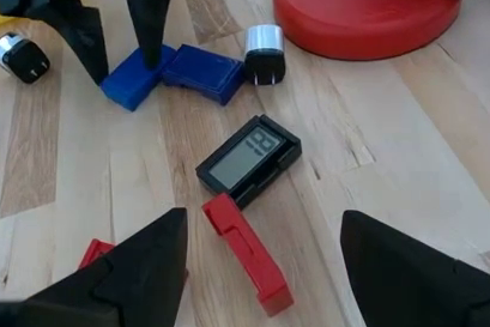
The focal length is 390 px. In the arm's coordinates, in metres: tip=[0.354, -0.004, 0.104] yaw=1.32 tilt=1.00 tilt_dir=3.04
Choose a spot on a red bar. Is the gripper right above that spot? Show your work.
Red bar: at (233, 228)
Spot straight below the gripper: (299, 324)
Error right in the image ≈ -0.027 m
Error up in the image ≈ 0.042 m
Image right, in the arm's axes = (cos(yaw), sin(yaw)) = (cos(1.32), sin(1.32)) = (0.248, 0.969)
Image up, in the arm's axes = (-sin(yaw), cos(yaw)) = (-0.969, 0.248)
Move = error right * image right + error up * image up = -0.027 * (0.248, 0.969) + 0.042 * (-0.969, 0.248) = (-0.047, -0.016) m
Goal = tip + move = (0.354, -0.004) + (-0.047, -0.016) = (0.307, -0.020) m
Distance to move = sqrt((-0.047)^2 + (-0.016)^2) = 0.050 m
Lined up (within 0.02 m)? 0.050 >= 0.02, so no
